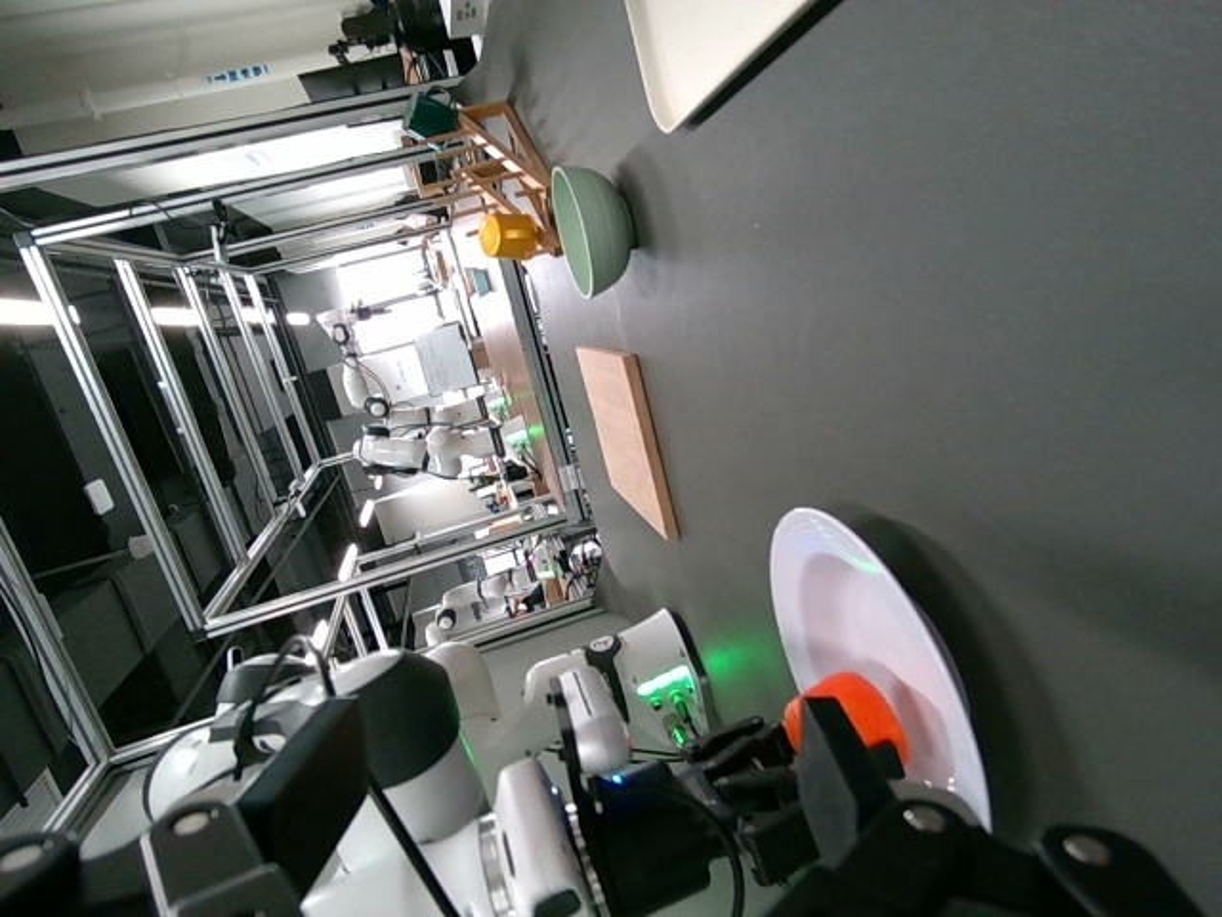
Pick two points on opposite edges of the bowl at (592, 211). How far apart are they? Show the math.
Physical span ≈ 11.3 cm
Edge pixels: (581, 168), (610, 285)
Span in the image = sqrt((610 - 581)^2 + (285 - 168)^2) = 121 px
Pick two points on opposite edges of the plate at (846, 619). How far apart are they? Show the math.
Physical span ≈ 20.4 cm
Edge pixels: (774, 539), (990, 816)
Span in the image = sqrt((990 - 774)^2 + (816 - 539)^2) = 351 px
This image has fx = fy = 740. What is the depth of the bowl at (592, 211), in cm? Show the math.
Distance = focal length * physical span / span in the image = 740 * 11.3 / 121 = 69.1 cm
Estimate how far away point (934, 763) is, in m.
0.423
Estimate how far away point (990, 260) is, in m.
0.286
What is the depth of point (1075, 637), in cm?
29.8
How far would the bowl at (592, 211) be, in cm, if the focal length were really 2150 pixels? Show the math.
Distance = focal length * physical span / span in the image = 2150 * 11.3 / 121 = 200.8 cm
